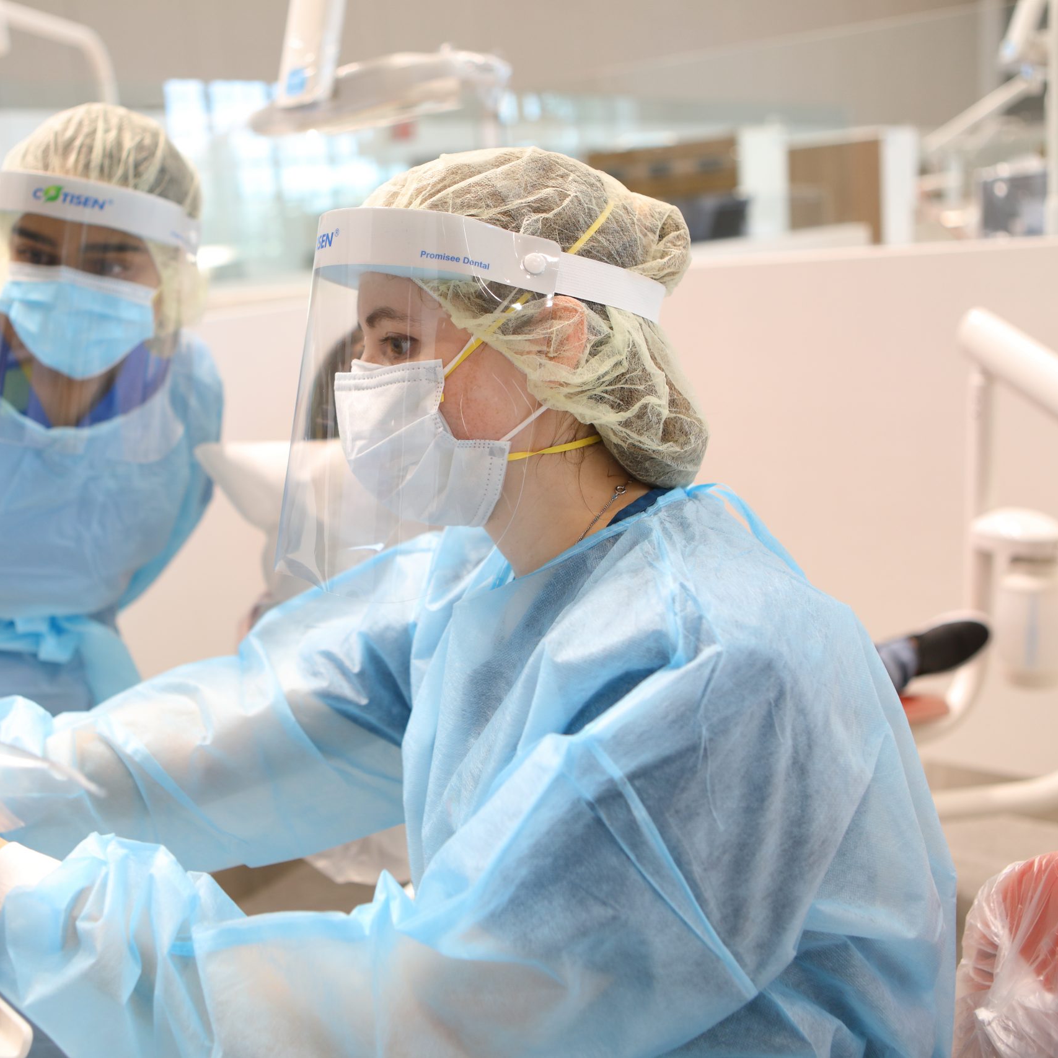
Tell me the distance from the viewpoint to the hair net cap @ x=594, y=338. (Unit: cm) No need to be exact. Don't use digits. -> Ninety-five centimetres.
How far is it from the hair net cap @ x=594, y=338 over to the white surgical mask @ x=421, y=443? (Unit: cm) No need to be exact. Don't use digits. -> Thirteen centimetres.
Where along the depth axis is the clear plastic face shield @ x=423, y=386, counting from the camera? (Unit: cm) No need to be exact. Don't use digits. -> Ninety-seven centimetres.
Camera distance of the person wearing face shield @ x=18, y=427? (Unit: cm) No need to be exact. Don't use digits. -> One hundred thirty-three centimetres.
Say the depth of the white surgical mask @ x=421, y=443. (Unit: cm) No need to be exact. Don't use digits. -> Ninety-seven centimetres.
